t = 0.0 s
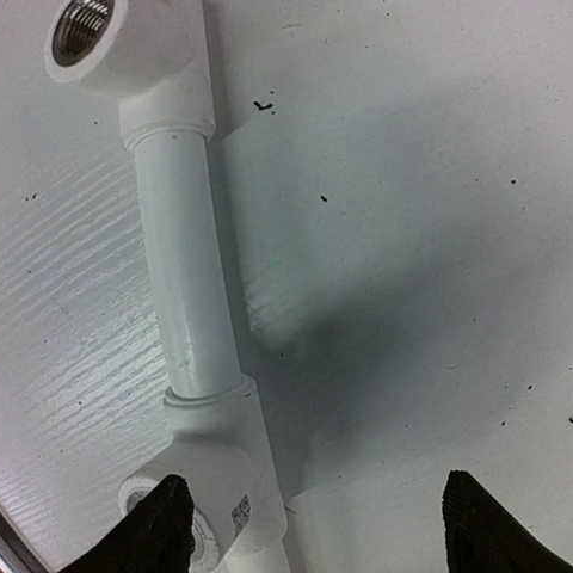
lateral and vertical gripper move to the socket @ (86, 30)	left by 2.8 in, then up by 4.5 in
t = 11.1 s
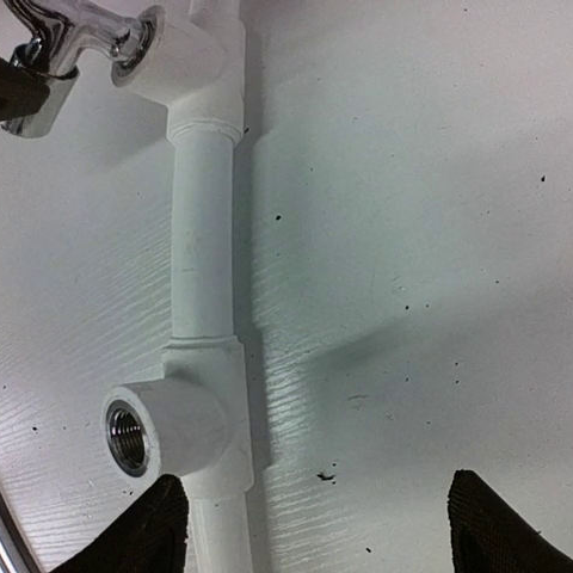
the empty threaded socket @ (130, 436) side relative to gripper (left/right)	left
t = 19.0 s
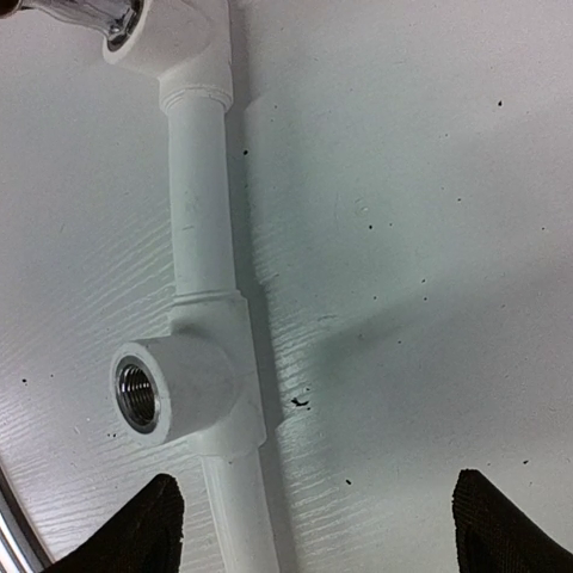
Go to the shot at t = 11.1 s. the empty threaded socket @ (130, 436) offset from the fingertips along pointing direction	1.1 in
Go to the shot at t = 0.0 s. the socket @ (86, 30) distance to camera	3.7 in
